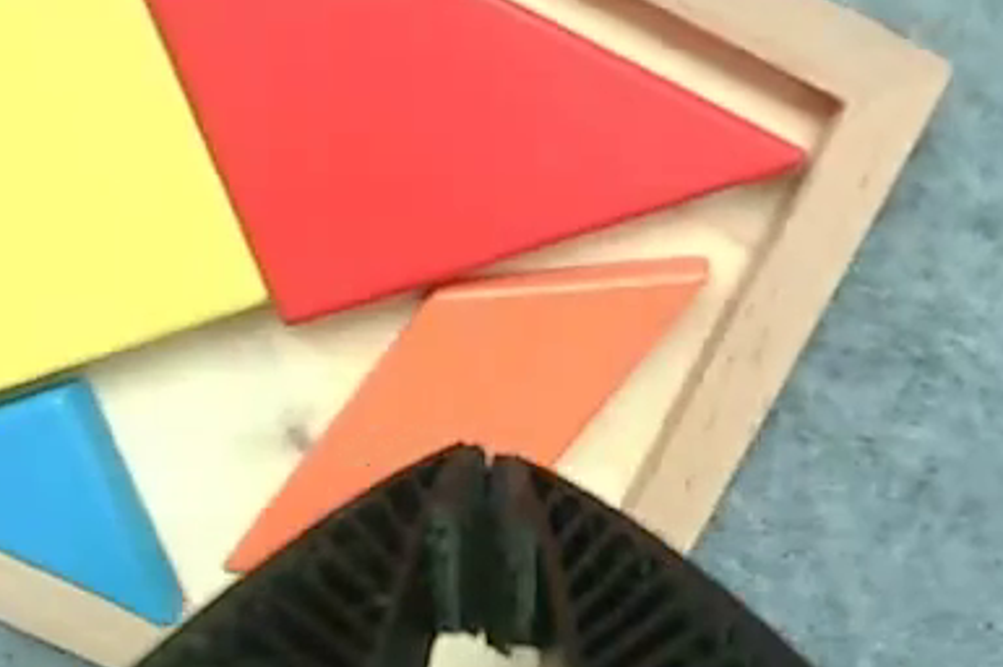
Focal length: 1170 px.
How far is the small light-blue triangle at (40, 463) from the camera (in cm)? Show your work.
Physical size ~ 2.4 cm
Edges: (0, 550), (78, 382)
Size in the image = sqrt((78 - 0)**2 + (550 - 382)**2) = 185 px
Depth = focal length * physical size / size in the image = 1170 * 2.4 / 185 = 15.2 cm
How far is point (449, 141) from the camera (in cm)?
13.9
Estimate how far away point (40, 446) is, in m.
0.15
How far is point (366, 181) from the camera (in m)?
0.14
